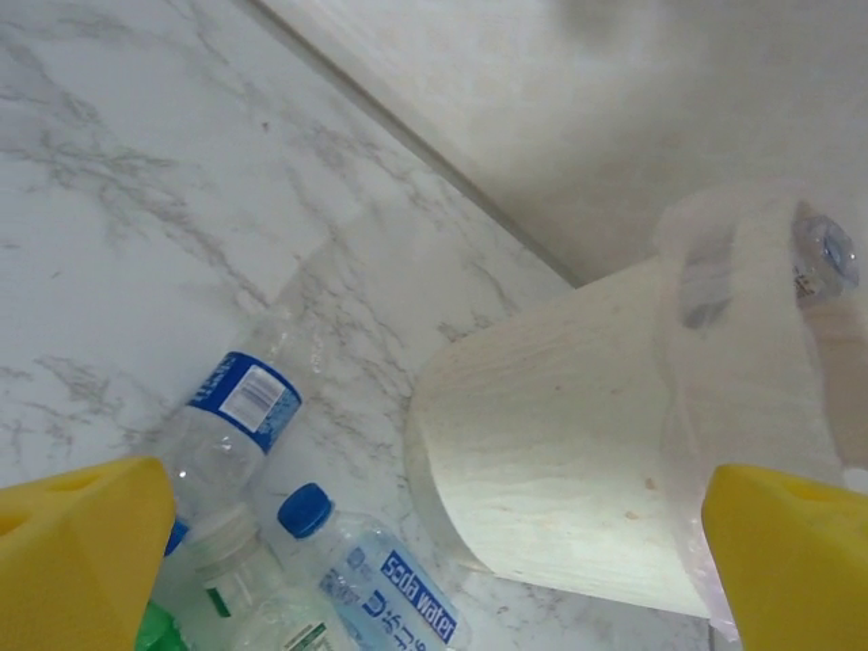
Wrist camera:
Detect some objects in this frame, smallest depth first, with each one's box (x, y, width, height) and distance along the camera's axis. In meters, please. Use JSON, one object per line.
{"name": "clear plastic bag", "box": [655, 182, 204, 457], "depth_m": 0.243}
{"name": "clear plastic bottle", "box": [153, 305, 170, 248], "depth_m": 0.290}
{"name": "clear plastic bottle", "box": [186, 503, 172, 148], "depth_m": 0.293}
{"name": "white trash bin", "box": [406, 182, 462, 443], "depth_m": 0.310}
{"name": "clear plastic bottle", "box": [278, 484, 191, 167], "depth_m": 0.330}

